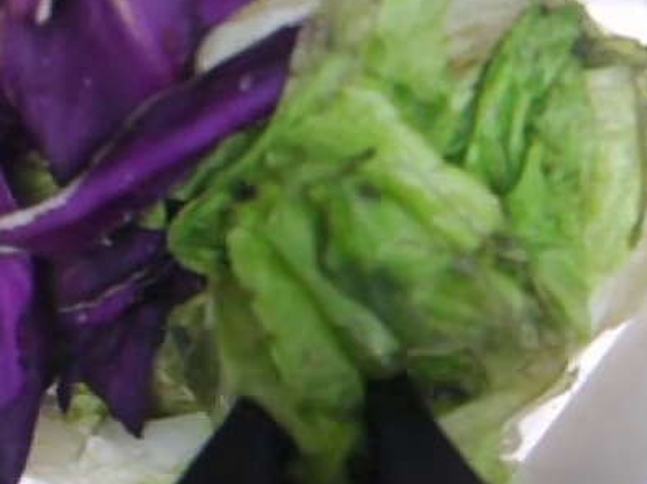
Operator: Guess how far the light green lettuce at pixel (427, 207) is from the lens. Give it in millimetres. Tell me briefly.
Robot: From the viewpoint of this photo, the light green lettuce at pixel (427, 207) is 102mm away.
Operator: How far off is point (117, 368) from whoever took this picture? Give it in millimetres. Tell me briefly.
Robot: Point (117, 368) is at a depth of 143mm.
Operator: depth of point (424, 470)
Give it in millimetres. Tell me briefly.
Robot: Point (424, 470) has a depth from the camera of 89mm.
